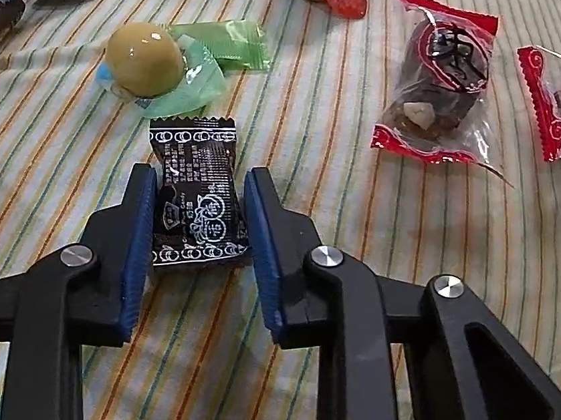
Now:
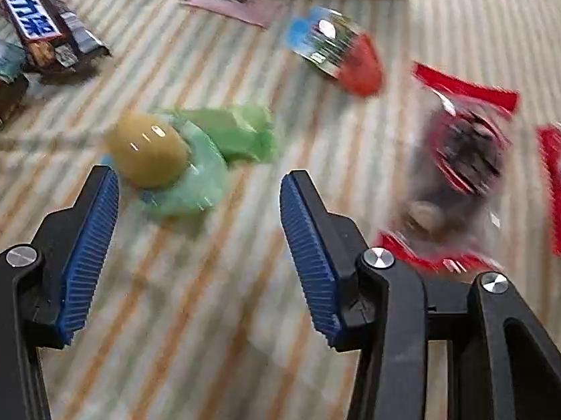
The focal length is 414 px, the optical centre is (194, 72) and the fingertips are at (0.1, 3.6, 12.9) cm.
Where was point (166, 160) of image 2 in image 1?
[162, 64]
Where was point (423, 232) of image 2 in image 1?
[417, 129]
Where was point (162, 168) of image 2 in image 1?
[158, 73]
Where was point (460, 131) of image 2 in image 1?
[446, 38]
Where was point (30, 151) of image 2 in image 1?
[25, 67]
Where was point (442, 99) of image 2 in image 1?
[426, 13]
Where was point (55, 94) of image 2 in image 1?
[49, 17]
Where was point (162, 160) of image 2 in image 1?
[159, 65]
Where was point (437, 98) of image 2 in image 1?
[421, 13]
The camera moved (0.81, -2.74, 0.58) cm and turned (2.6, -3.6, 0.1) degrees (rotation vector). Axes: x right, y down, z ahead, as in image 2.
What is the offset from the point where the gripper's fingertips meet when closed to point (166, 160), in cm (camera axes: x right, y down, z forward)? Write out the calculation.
Match in image 1: (162, 64)
Lens distortion: small
Without the rotation = (162, 64) rotated by (-2.6, 3.6, -0.1) degrees = (188, 83)
Parallax in y = 83 − 160 = -77 px
Pixels from centre = 83 − 72 = 11 px
Depth = (focal length × move down − pixels from centre × move ahead) ÷ parallax = (414 × (-2.74) − 11 × 0.58) ÷ (-77) = (-1134.36 − 6.38) ÷ (-77) = -1140.74 ÷ (-77) = 14.8 cm
Right of the camera = (x − centre x) × depth ÷ focal length = (166 − 194) × 14.8 ÷ 414 = -1.0 cm
Down from the camera = (y − centre y) × depth ÷ focal length = (160 − 72) × 14.8 ÷ 414 = 3.1 cm
Offset = (right, down, depth) − fingertips = (-1.0, 3.1, 14.8) − (0.1, 3.6, 12.9) = (-1.1, -0.5, 1.9) cm
Between the fingers? no
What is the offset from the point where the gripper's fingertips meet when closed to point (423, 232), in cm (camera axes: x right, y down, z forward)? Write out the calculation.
Match in image 1: (417, 129)
Lens distortion: too large to triangulate
Depth by eye ≈ 11.2 cm
Right of the camera ≈ 7.4 cm
Down from the camera ≈ 5.2 cm
Offset = (right, down, depth) − fingertips = (7.4, 5.2, 11.2) − (0.1, 3.6, 12.9) = (7.3, 1.6, -1.7) cm
Between the fingers? no
